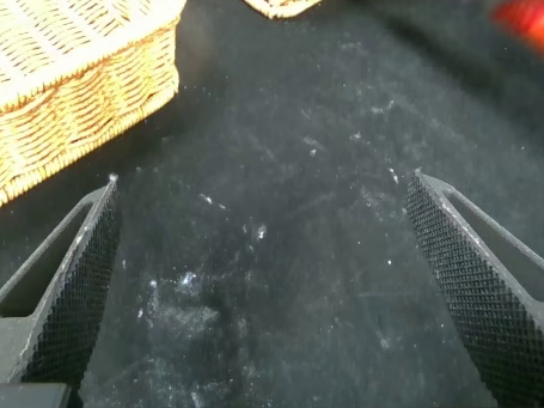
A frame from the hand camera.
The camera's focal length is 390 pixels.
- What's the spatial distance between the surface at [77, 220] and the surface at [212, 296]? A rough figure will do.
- Estimated: 0.12 m.
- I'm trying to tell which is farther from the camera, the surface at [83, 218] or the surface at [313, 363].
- Looks like the surface at [313, 363].
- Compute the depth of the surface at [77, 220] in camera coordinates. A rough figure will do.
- Roughly 0.09 m.
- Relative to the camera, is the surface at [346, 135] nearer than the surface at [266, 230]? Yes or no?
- No
